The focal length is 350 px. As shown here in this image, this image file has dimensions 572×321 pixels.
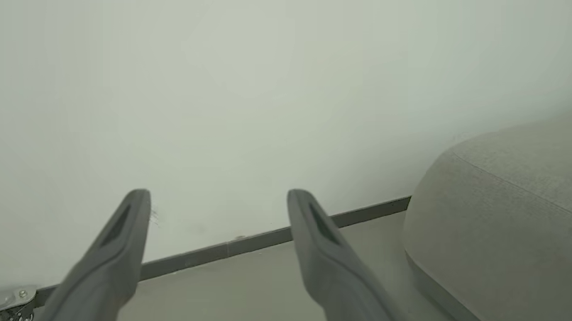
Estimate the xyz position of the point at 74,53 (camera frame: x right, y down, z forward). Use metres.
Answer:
(-0.376, -0.195, 0.570)

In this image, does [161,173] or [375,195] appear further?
[375,195]

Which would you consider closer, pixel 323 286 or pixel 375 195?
pixel 323 286

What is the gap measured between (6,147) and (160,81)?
320 millimetres

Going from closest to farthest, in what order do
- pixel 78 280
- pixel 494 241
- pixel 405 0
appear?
pixel 78 280 → pixel 494 241 → pixel 405 0

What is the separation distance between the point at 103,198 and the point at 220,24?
434 millimetres

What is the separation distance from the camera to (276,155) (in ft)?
2.710

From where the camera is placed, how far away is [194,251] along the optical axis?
0.837m

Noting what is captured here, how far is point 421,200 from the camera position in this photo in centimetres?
70.1

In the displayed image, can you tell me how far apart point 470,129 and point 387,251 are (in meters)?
0.427

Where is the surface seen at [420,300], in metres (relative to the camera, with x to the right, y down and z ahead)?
(0.294, 0.309, 0.800)

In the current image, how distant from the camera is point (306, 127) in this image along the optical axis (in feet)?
2.727

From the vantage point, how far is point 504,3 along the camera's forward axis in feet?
2.977

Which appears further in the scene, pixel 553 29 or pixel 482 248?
pixel 553 29

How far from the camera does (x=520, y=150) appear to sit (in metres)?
0.610

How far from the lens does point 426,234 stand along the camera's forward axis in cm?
69.6

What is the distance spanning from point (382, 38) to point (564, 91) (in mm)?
708

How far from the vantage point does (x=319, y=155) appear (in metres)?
0.878

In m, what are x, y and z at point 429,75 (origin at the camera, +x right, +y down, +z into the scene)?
(0.346, -0.208, 0.916)

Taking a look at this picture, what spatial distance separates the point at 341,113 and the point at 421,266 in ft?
1.228

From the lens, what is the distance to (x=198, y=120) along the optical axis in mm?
712

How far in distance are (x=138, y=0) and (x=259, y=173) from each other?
44.5 centimetres

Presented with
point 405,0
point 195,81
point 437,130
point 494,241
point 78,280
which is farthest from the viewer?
point 437,130
